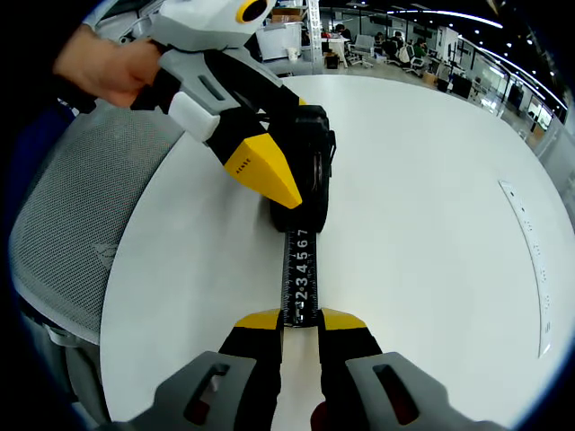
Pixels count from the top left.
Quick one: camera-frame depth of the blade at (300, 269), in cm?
12.6cm.
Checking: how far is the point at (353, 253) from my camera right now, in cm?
14.6cm.
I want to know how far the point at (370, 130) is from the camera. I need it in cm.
24.0cm.
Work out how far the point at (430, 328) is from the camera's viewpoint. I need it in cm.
10.2cm.
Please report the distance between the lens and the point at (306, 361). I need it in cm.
10.5cm.
